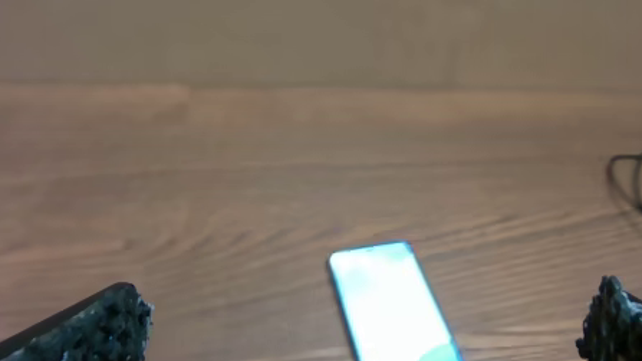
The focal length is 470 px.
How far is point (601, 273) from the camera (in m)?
0.440
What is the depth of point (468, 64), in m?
0.671
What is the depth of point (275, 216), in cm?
44.0
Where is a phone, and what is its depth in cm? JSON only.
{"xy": [410, 360], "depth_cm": 33.8}
